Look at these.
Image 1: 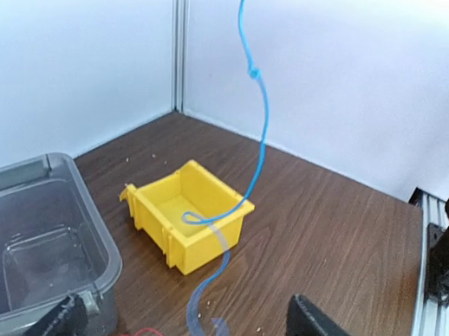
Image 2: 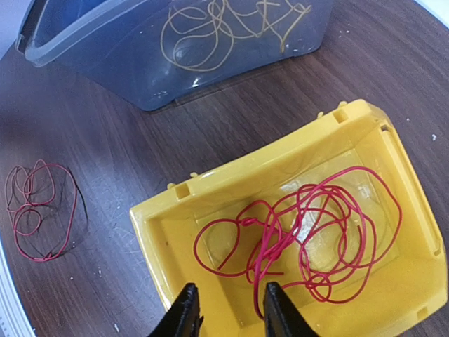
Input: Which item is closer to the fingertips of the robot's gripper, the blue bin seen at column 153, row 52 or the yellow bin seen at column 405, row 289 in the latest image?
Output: The yellow bin.
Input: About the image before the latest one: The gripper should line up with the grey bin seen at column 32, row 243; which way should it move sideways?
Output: Left.
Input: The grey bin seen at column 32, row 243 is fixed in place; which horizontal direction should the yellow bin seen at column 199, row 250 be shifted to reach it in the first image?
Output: Left.
